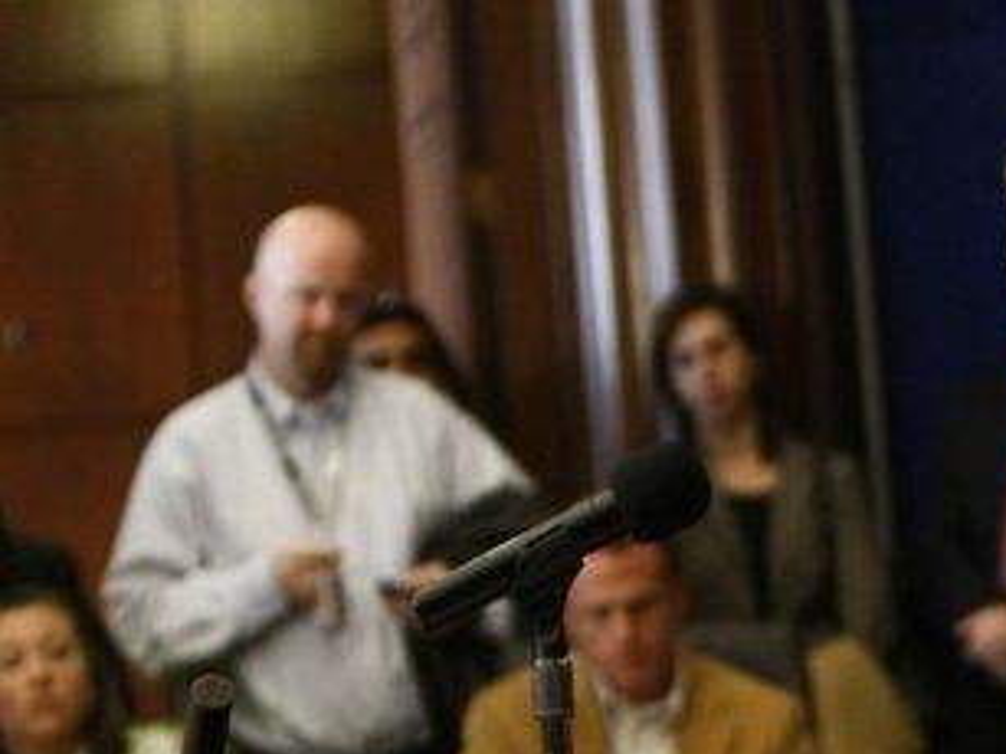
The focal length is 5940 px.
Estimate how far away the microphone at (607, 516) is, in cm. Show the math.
Edge pixels: (413, 613), (704, 467)
Real size across the view ≈ 21.3 cm
Size in the image = sqrt((704 - 413)^2 + (613 - 467)^2) = 326 px
Distance = focal length * real size / size in the image = 5940 * 21.3 / 326 = 388.1 cm
